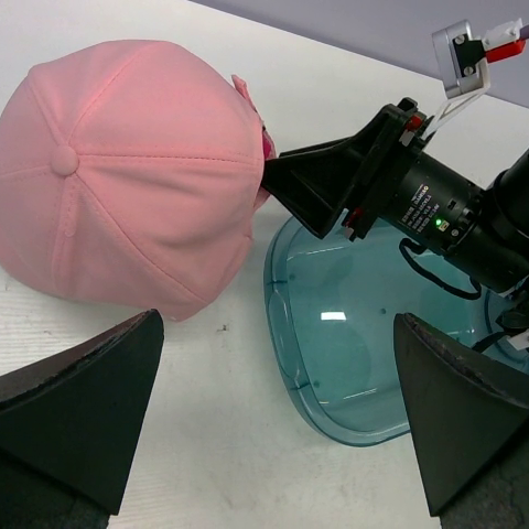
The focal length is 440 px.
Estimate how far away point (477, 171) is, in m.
0.71
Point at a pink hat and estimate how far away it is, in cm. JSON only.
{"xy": [126, 160], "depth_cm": 22.6}
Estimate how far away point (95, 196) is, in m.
0.23
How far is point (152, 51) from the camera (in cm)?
25.2
